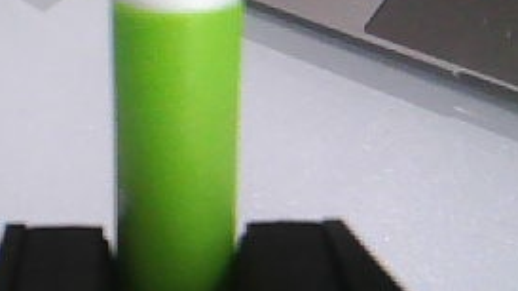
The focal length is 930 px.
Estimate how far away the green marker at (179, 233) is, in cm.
10.4
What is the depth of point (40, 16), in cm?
43.0
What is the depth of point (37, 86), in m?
0.398
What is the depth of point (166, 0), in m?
0.095
